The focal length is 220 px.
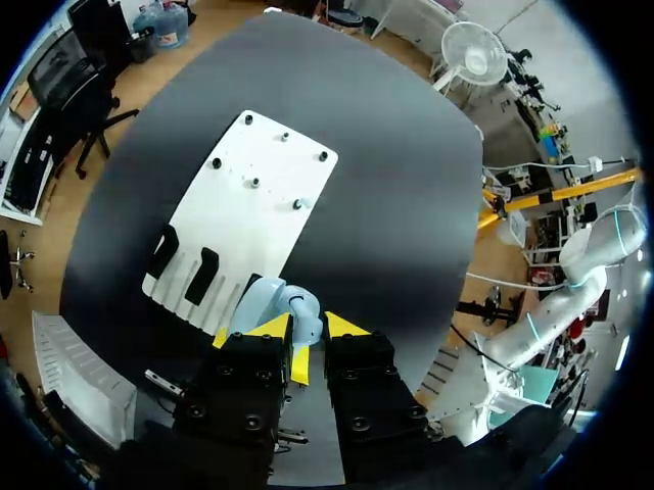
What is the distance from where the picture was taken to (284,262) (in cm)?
26.5

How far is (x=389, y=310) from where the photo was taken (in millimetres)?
297

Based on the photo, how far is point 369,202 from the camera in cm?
30.7

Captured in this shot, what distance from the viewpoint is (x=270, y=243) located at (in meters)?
0.263

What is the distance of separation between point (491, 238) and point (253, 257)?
1.934 metres

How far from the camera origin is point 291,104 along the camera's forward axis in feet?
0.974

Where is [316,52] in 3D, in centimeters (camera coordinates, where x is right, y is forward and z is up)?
(0.3, 32.7, 38.7)

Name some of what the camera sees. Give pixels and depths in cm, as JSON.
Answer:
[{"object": "case", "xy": [263, 300], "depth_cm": 10.4}, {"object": "board", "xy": [257, 204], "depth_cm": 26.4}]

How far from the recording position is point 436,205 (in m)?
0.342

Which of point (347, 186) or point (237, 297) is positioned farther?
point (347, 186)

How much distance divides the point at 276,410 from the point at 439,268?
36.1 centimetres

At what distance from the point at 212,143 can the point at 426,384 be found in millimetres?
780

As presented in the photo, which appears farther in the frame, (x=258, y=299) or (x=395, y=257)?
(x=395, y=257)

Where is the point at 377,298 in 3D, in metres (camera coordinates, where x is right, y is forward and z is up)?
(0.090, 0.294, -0.088)

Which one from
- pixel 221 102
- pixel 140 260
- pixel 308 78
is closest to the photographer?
pixel 140 260

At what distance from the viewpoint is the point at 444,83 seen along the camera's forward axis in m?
0.673

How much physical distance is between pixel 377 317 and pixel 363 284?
5.8 cm

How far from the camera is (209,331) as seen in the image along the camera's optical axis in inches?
9.09
